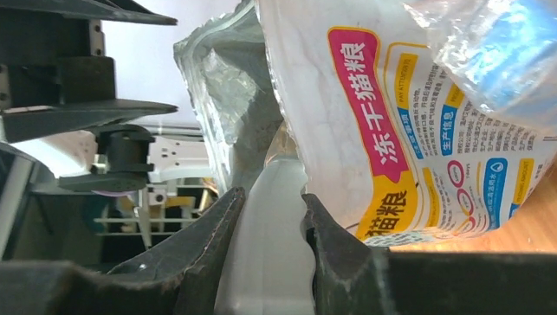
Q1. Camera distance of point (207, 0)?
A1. About 727 mm from the camera.

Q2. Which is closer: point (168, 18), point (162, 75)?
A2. It looks like point (168, 18) is nearer.

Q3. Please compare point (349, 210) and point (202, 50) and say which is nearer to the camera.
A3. Point (349, 210), I think.

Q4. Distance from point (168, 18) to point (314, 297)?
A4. approx 261 mm

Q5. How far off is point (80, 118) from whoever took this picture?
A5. Roughly 292 mm.

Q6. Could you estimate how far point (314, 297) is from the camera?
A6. The camera is 85 mm from point (314, 297).

